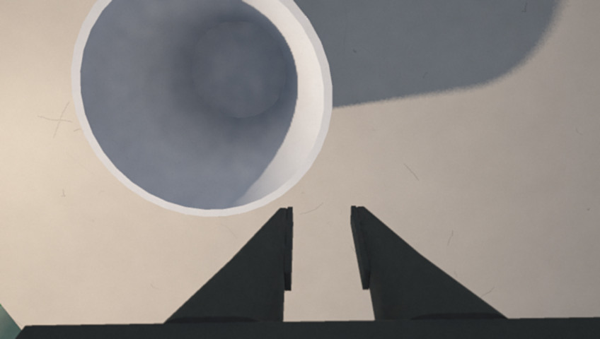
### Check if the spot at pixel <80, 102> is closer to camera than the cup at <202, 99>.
yes

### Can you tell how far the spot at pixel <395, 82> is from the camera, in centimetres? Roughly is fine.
25 cm

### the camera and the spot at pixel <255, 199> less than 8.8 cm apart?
no

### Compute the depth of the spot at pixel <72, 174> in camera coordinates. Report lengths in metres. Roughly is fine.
0.26 m

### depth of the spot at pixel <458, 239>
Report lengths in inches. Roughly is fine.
11 in

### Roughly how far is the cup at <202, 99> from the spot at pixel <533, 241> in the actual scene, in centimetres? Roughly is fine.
26 cm

